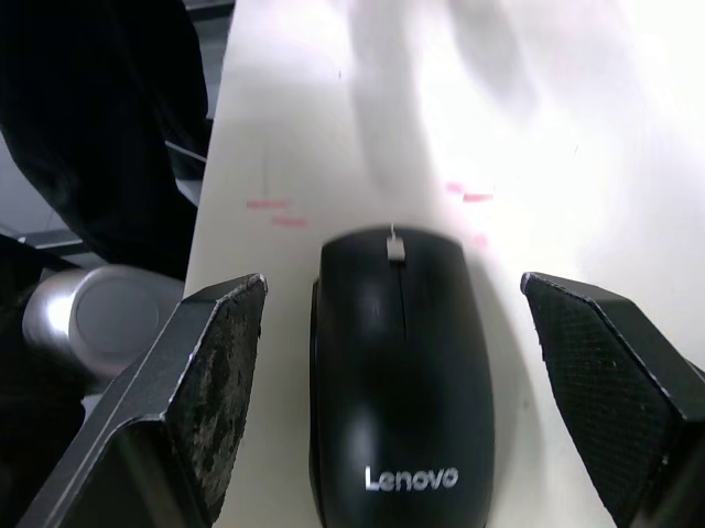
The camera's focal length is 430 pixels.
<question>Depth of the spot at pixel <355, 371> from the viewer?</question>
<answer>13.3cm</answer>
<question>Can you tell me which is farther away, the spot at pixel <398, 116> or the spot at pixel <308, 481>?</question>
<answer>The spot at pixel <398, 116></answer>
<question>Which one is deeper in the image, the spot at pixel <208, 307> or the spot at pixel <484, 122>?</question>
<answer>The spot at pixel <484, 122></answer>
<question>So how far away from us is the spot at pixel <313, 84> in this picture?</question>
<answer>23.6cm</answer>
